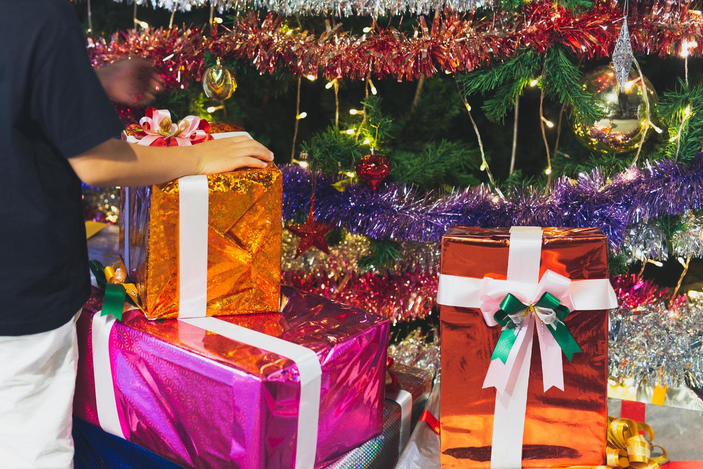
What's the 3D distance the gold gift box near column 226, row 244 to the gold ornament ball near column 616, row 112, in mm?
Approx. 834 mm

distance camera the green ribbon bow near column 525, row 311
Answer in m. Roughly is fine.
Approx. 1.65 m

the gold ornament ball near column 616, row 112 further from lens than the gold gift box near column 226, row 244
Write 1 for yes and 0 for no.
1

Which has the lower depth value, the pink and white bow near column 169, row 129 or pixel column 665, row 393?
The pink and white bow near column 169, row 129

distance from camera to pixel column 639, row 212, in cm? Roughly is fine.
Approx. 193 cm

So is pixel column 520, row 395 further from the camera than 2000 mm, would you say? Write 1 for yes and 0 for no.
0

